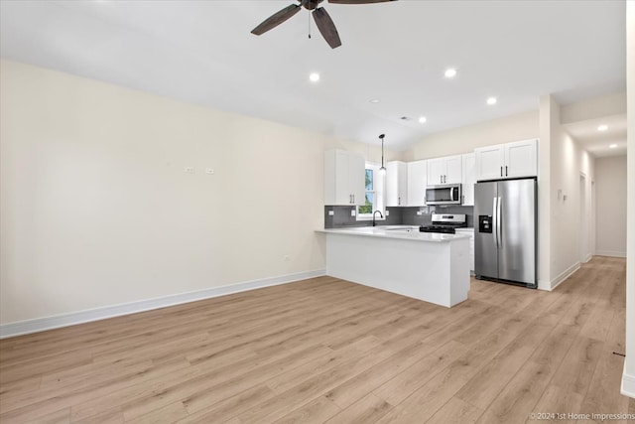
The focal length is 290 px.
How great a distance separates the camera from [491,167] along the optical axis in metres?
5.25

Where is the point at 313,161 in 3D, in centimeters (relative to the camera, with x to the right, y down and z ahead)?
(-9, -99, 562)

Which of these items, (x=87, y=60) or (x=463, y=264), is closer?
(x=87, y=60)

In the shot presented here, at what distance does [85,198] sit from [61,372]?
1899 mm

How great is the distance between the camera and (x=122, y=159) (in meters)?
3.57

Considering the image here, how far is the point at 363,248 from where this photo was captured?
492 centimetres

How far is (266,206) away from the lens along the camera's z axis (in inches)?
194

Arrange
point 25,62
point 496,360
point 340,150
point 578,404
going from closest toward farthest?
point 578,404
point 496,360
point 25,62
point 340,150

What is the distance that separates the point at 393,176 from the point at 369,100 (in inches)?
97.1

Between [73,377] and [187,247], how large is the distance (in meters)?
1.99

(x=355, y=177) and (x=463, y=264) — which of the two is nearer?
(x=463, y=264)

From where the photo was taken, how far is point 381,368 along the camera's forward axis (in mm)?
2314

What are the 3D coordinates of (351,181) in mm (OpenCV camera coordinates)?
(709, -637, 5930)

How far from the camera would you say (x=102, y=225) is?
3443 millimetres

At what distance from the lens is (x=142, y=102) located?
3717 mm

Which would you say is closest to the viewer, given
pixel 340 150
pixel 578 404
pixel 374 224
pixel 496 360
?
pixel 578 404

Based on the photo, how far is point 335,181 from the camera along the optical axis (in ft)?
18.6

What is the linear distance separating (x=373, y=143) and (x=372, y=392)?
557 centimetres

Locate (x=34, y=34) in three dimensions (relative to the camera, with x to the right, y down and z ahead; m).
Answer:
(-2.76, -1.73, 2.79)

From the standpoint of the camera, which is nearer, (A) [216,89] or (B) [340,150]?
(A) [216,89]

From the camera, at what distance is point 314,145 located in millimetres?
5641

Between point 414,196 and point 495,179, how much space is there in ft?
6.08

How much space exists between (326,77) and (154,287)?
3679mm
